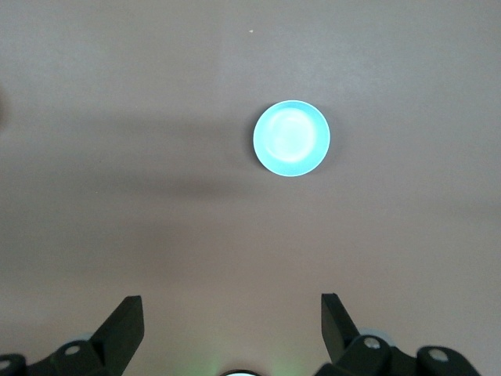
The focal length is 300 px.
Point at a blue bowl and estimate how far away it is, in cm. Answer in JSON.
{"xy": [291, 132], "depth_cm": 51.0}
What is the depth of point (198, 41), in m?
0.475
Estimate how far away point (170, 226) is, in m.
0.570
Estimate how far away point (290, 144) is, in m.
0.515
